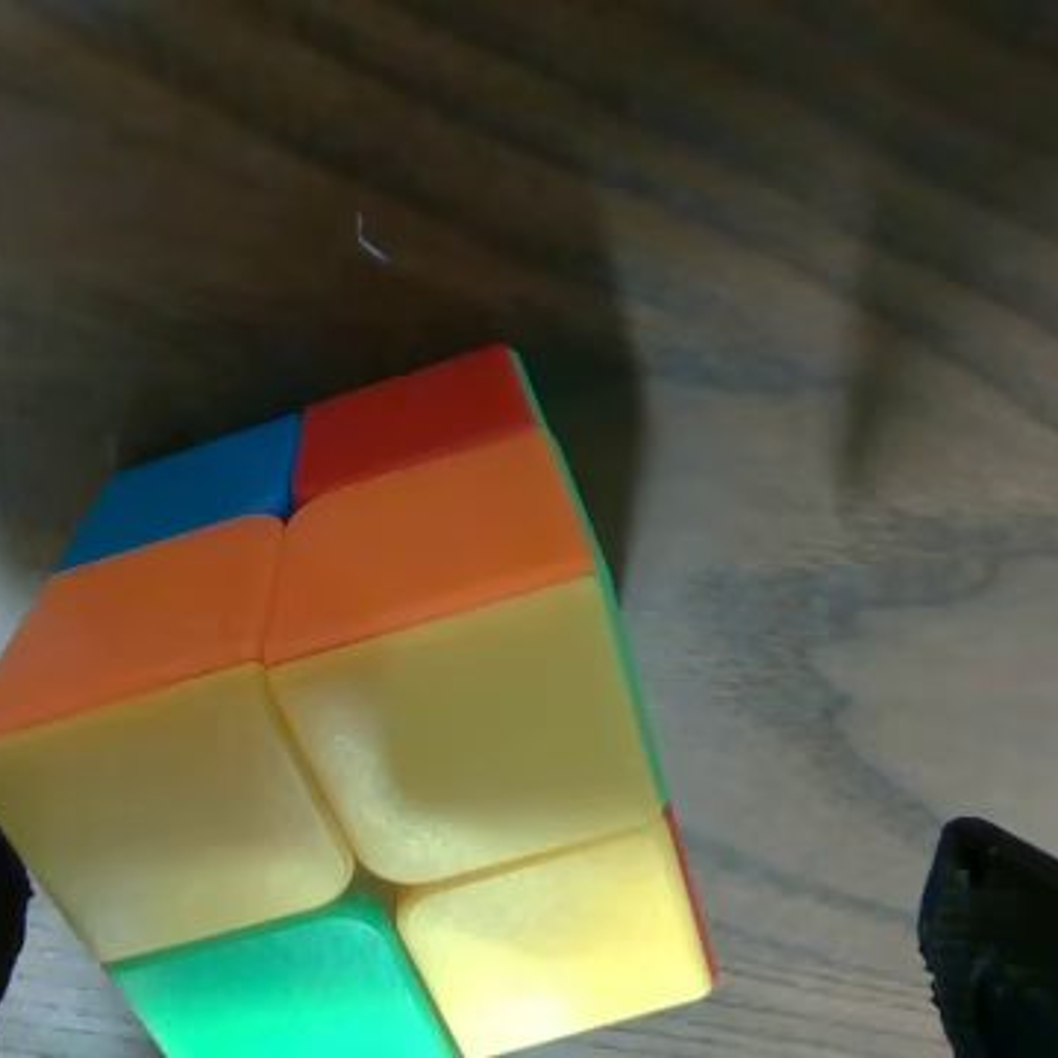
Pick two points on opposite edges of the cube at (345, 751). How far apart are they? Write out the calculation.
Real size ≈ 5.1 cm
Opposite edges: (23, 856), (627, 661)
Apparent size = √((627 - 23)² + (856 - 661)²) = 635 px
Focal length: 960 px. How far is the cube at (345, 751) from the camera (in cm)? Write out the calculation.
Depth = focal length × real size / apparent size = 960 × 5.1 / 635 = 7.7 cm
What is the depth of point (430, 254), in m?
0.102
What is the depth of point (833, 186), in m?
0.102
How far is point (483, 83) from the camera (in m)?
0.095
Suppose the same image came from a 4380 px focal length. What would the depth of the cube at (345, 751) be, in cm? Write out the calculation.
Depth = focal length × real size / apparent size = 4380 × 5.1 / 635 = 35.2 cm
